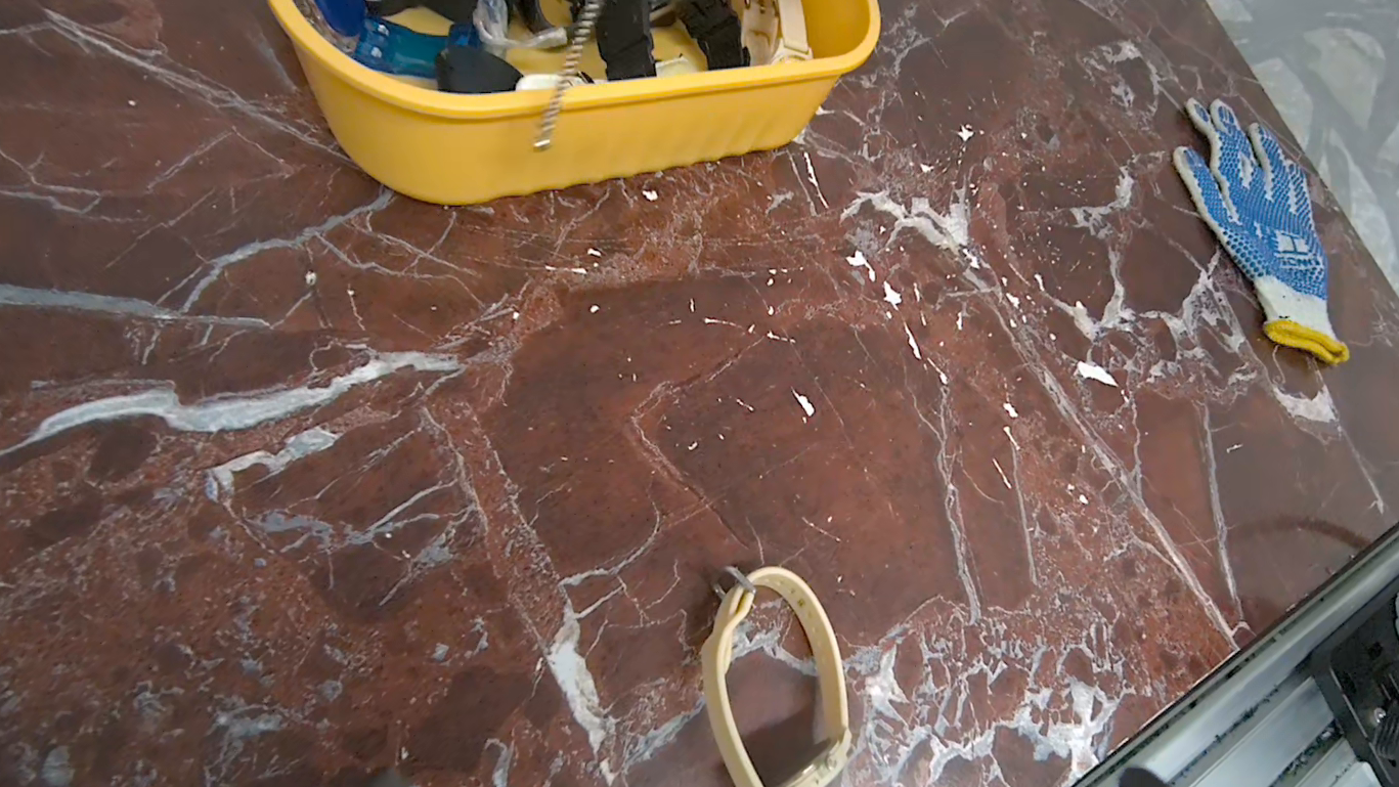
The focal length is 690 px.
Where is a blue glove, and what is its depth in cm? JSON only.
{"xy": [1259, 226], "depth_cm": 51.5}
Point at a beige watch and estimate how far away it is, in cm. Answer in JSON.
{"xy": [824, 651], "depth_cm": 25.6}
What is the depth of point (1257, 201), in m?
0.53
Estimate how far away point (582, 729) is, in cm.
22.4
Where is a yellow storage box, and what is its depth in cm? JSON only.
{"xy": [599, 139], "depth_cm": 26.4}
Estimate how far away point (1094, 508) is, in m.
0.35
